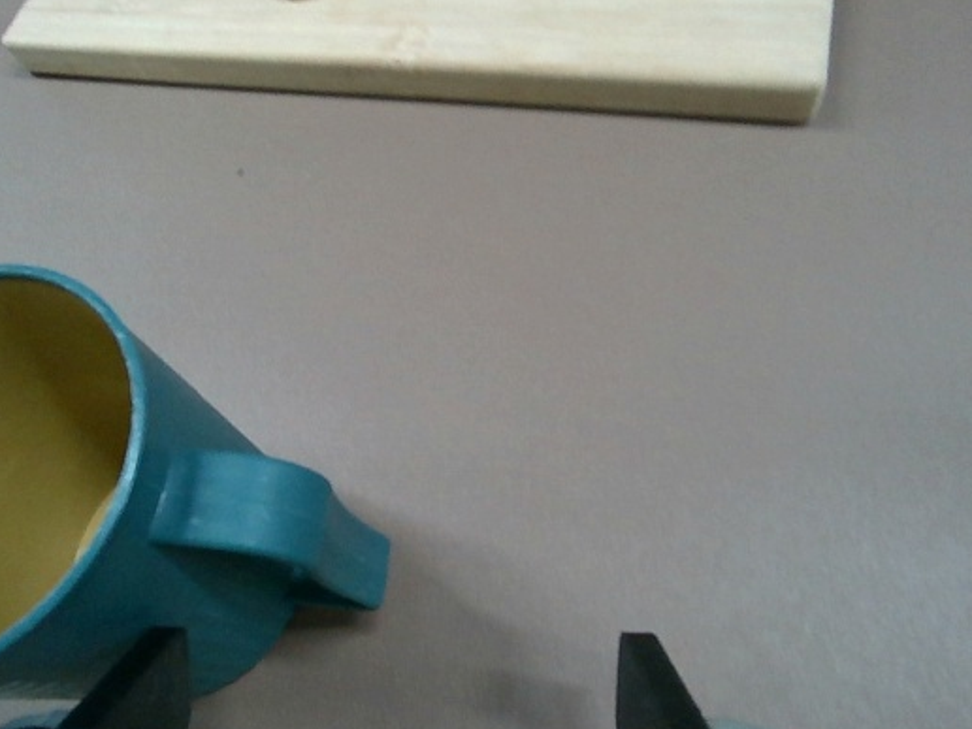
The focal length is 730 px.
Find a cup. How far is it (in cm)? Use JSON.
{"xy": [49, 500], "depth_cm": 19.4}
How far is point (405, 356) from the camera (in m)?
0.232
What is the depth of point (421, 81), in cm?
27.1
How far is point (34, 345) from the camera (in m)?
0.162
